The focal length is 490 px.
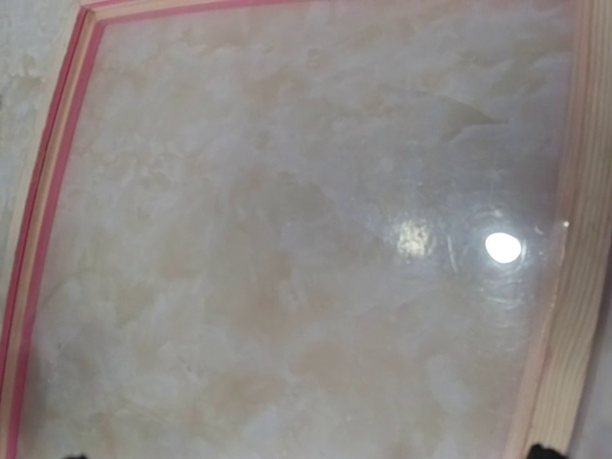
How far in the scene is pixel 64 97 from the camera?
1.003 ft

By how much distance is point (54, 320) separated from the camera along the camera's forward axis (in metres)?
0.292

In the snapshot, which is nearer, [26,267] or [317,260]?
[317,260]

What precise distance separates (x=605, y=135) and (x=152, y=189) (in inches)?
8.79

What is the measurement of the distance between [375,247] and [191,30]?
173 mm

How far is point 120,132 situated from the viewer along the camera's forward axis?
28.7 cm

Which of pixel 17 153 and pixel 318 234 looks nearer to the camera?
pixel 318 234

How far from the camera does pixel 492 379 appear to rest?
0.577ft

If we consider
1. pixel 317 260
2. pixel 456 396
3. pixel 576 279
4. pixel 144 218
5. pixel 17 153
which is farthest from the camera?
pixel 17 153

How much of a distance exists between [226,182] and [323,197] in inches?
2.18

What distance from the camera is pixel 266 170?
0.235 m

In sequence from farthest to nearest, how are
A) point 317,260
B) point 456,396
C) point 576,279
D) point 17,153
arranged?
point 17,153 > point 317,260 > point 456,396 > point 576,279

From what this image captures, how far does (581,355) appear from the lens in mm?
155

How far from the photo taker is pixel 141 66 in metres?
0.289

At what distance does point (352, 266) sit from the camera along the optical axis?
0.684ft

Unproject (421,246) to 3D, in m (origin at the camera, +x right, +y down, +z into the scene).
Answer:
(0.049, 0.007, 0.196)

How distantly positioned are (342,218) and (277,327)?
0.189 feet

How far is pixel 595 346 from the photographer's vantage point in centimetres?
16.1

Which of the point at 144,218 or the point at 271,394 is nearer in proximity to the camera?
the point at 271,394

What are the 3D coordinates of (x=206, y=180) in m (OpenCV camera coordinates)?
(-0.050, -0.026, 0.251)

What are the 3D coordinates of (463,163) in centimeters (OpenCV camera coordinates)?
(6.6, -2.7, 19.3)

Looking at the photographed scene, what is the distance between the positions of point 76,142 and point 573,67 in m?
0.292

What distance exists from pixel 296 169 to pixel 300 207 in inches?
0.73
